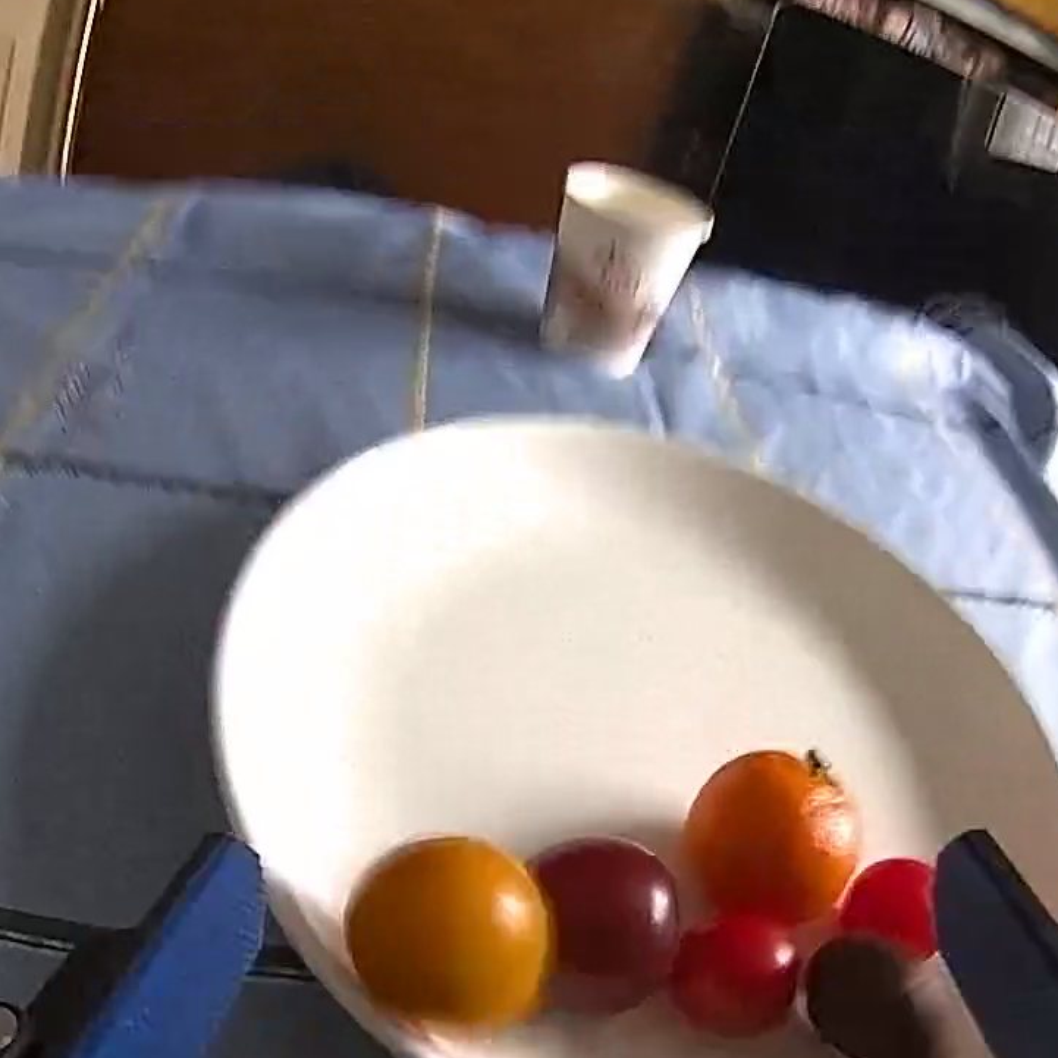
Which is safer from a crop that removes the bottom part of the photo, the orange fruit at column 775, row 829 or the paper cup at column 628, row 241?
the paper cup
Treated as a south-up map, would the paper cup lie to the north of the orange fruit at column 775, row 829?
no
